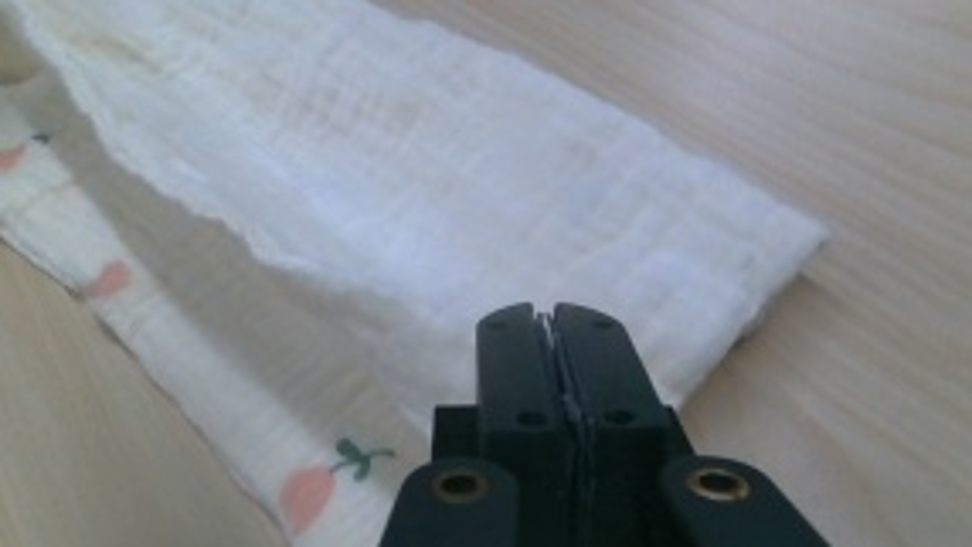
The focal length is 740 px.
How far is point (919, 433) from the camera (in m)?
0.153
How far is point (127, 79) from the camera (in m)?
0.237
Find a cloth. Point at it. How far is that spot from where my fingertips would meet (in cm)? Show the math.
Where the fingertips would meet: pixel (535, 379), depth ≈ 11.2 cm
Cloth: pixel (372, 185), depth ≈ 18.6 cm
Forward = object depth - fingertip depth = 18.6 - 11.2 = 7.4 cm
Right of the fingertips ≈ -3.5 cm
Down from the fingertips ≈ -4.3 cm
Straight-line distance = √(forward² + right² + down²) = √(7.4² + (-3.5)² + (-4.3)²) = 9.2 cm
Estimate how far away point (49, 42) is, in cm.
24.7
